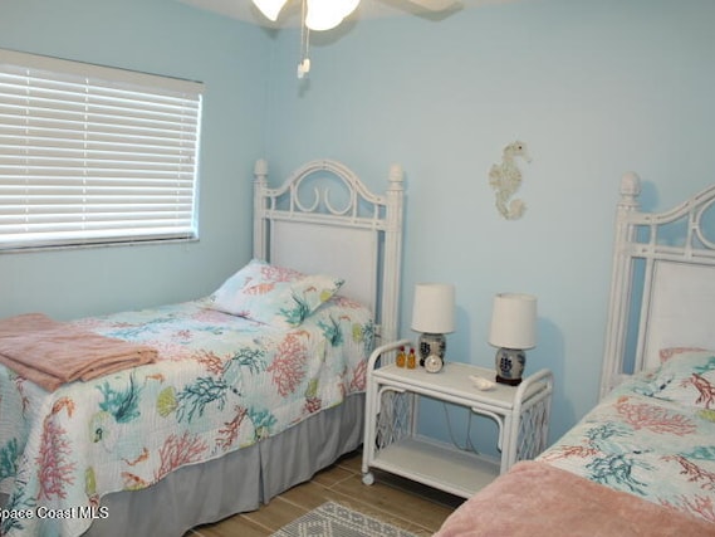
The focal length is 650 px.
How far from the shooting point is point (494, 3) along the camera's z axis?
10.3 ft

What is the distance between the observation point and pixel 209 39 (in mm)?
3604

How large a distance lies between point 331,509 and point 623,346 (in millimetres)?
1462

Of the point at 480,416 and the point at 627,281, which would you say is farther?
the point at 480,416

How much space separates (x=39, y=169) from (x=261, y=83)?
1.53 m

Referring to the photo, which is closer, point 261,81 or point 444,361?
point 444,361

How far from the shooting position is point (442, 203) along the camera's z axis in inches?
134

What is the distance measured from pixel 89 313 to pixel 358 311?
4.45ft

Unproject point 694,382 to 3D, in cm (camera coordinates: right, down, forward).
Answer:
(121, 41, 235)

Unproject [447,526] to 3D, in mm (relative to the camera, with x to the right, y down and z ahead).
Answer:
(217, 620, 1560)

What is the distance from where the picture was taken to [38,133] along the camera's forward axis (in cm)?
289

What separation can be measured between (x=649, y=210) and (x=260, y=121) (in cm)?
230

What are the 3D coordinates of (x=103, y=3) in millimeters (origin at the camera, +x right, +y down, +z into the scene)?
(-1214, -1268, 3057)

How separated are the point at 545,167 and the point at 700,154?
25.3 inches

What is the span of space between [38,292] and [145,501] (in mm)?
1168

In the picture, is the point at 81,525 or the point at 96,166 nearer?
the point at 81,525

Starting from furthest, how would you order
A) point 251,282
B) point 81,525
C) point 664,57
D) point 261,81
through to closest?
point 261,81, point 251,282, point 664,57, point 81,525

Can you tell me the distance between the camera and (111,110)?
3.19 metres

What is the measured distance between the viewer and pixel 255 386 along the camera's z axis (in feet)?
9.05

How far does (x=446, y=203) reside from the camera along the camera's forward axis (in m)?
3.38

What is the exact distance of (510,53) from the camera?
10.3 ft

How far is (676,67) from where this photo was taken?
2.73m

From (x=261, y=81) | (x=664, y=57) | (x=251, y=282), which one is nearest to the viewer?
(x=664, y=57)
